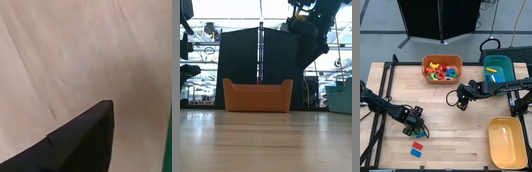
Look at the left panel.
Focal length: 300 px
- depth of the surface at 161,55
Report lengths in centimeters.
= 10.3
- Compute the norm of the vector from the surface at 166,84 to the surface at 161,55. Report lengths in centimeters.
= 1.1
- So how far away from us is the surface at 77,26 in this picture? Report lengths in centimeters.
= 11.4
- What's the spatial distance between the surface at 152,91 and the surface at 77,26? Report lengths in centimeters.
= 3.7
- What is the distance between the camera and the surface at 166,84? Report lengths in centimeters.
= 10.4
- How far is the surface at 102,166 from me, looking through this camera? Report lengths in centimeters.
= 9.3
